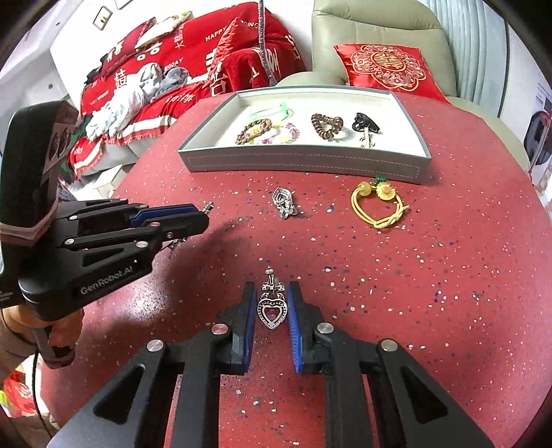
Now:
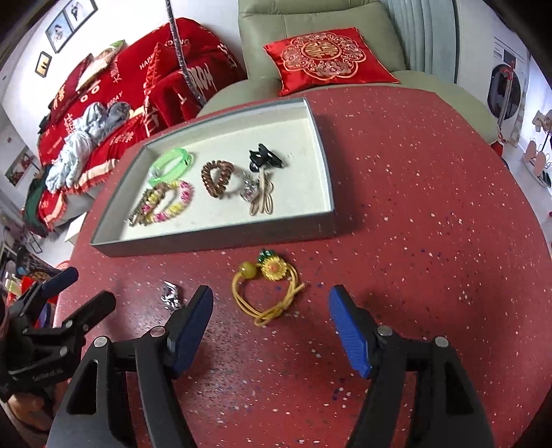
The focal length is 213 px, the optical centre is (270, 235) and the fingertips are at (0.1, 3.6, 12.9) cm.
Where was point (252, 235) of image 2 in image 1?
[367, 164]
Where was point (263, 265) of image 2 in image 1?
[377, 187]
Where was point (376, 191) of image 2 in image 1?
[445, 167]
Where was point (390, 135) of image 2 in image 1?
[451, 137]
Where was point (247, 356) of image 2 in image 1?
[365, 254]
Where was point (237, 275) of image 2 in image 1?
[357, 190]
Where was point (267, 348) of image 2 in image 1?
[382, 250]
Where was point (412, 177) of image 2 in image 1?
[468, 166]
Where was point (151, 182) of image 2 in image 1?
[252, 118]
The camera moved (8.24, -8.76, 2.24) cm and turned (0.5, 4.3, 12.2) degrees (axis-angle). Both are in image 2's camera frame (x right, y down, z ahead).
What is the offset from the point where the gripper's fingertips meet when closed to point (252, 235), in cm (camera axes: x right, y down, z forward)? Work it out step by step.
In image 1: (367, 164)
Lens distortion: too large to triangulate
Estimated depth ~ 17.0 cm
Right of the camera = (x - centre x) * depth / focal length = (252 - 270) * 17.0 / 213 = -1.4 cm
Down from the camera = (y - centre y) * depth / focal length = (235 - 235) * 17.0 / 213 = 0.0 cm
Offset = (right, down, depth) - fingertips = (-1.4, 0.0, 17.0) - (0.1, 3.6, 12.9) = (-1.5, -3.6, 4.1) cm
Would closing now pinch that exact spot? no
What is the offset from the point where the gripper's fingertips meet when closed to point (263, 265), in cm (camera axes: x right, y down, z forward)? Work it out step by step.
In image 1: (377, 187)
Lens distortion: too large to triangulate
Estimated depth ~ 16.7 cm
Right of the camera = (x - centre x) * depth / focal length = (263 - 270) * 16.7 / 213 = -0.5 cm
Down from the camera = (y - centre y) * depth / focal length = (265 - 235) * 16.7 / 213 = 2.4 cm
Offset = (right, down, depth) - fingertips = (-0.5, 2.4, 16.7) - (0.1, 3.6, 12.9) = (-0.6, -1.2, 3.8) cm
Would closing now pinch that exact spot? no
